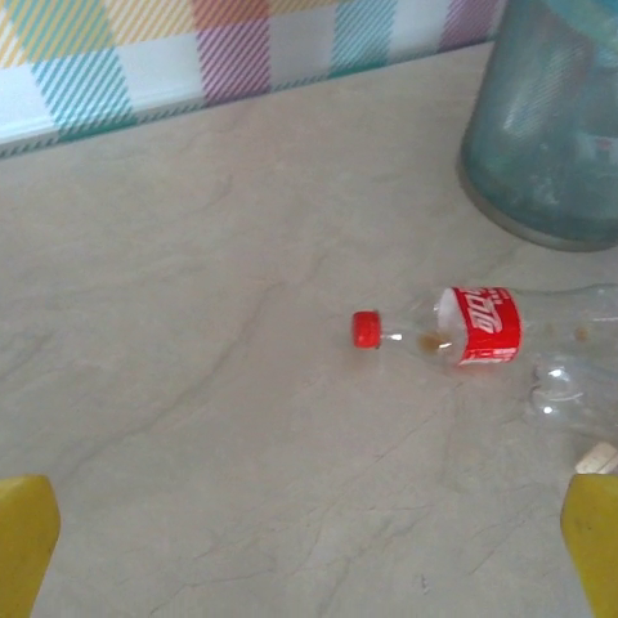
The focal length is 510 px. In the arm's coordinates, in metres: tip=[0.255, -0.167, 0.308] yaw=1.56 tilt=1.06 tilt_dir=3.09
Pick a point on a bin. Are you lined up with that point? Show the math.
Bin: pixel (582, 130)
Going straight down, the gripper lands at: (275, 614)
Gap right in the picture ≈ 0.245 m
Gap up in the picture ≈ 0.340 m
Picture right, in the arm's axes = (cos(yaw), sin(yaw)) = (cos(1.56), sin(1.56)) = (0.011, 1.000)
Picture up, in the arm's axes = (-sin(yaw), cos(yaw)) = (-1.000, 0.011)
Move = gap right × picture right + gap up × picture up = 0.245 × (0.011, 1.000) + 0.340 × (-1.000, 0.011) = (-0.337, 0.249) m
New position = tip + move = (0.255, -0.167) + (-0.337, 0.249) = (-0.082, 0.082) m
Length of the move = √((-0.337)² + 0.249²) = 0.419 m
Lined up (within 0.02 m)? 0.419 ≥ 0.02, so no
